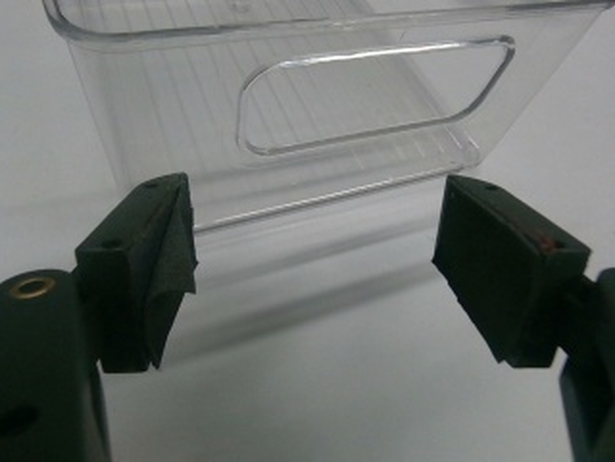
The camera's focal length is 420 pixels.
Guess how far pixel (333,349) is from the lens. Round it.
14 centimeters.
How far does the camera sit from pixel (298,249)? Round it.
16 centimeters.
Could you estimate how far pixel (541,31) is from the camera? Round it.
13 centimeters.
Pick the farther one: pixel (143,120) or pixel (404,301).
Pixel (404,301).
Estimate the distance that separates pixel (66,335) and pixel (143,120). Round it.
6 centimeters.
